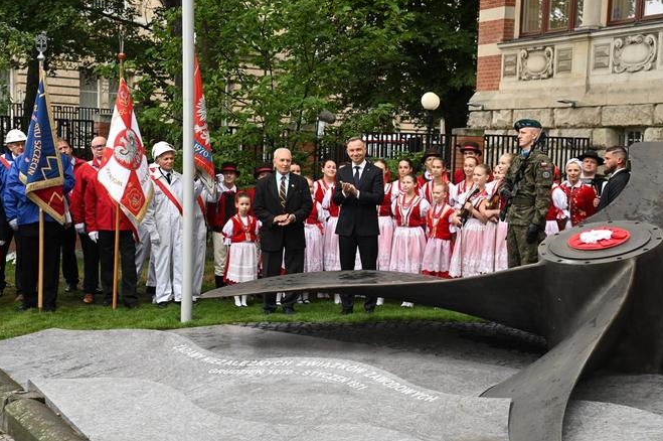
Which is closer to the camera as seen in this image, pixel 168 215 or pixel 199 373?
pixel 199 373

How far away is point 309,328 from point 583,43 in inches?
400

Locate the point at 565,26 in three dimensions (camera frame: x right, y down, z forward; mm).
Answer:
(4344, -3589, 16962)

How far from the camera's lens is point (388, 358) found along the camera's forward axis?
23.0ft

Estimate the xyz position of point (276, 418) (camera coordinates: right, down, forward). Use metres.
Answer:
(-0.33, 1.17, 5.40)

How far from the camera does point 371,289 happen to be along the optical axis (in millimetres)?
7043

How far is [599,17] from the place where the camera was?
53.3 feet

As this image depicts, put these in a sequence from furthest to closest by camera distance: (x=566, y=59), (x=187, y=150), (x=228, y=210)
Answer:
(x=566, y=59) → (x=228, y=210) → (x=187, y=150)

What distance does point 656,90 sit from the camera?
49.7 ft

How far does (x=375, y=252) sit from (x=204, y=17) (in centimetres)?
400

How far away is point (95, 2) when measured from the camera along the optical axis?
18857mm

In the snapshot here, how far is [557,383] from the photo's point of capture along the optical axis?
17.5 ft

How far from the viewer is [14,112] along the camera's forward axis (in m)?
23.6

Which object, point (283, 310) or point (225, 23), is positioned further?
point (225, 23)

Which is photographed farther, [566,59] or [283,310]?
[566,59]

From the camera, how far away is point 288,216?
9.66 metres

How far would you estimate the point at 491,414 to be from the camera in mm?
5212

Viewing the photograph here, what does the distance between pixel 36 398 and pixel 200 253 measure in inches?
199

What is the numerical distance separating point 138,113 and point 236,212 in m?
2.23

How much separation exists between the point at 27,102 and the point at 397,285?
650 inches

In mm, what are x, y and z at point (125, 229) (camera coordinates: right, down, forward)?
(-2302, 95, 10220)

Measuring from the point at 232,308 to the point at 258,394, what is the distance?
14.0 feet

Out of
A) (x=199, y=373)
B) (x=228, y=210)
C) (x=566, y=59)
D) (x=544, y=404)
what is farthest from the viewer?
(x=566, y=59)
